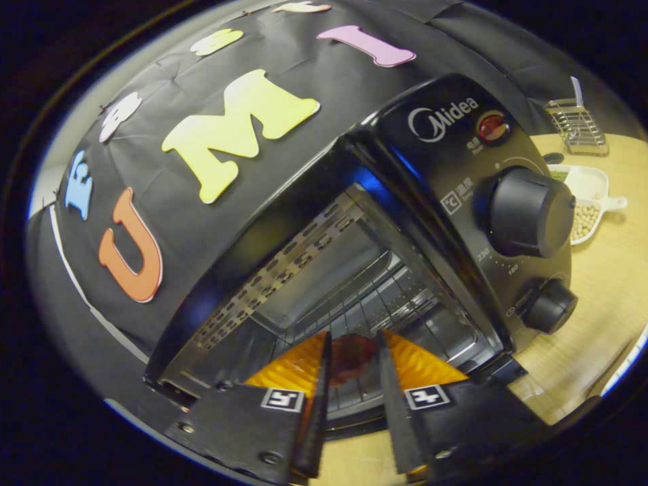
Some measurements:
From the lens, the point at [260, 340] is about 11.4 in away.
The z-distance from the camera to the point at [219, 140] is 16.7 in.
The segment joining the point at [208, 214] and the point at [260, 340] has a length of 13.0 in.
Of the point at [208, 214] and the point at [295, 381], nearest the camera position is the point at [295, 381].
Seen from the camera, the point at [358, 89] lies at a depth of 15.4 in.
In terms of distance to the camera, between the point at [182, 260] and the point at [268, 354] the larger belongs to the point at [182, 260].
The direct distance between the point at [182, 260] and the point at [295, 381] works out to 20.1 in.
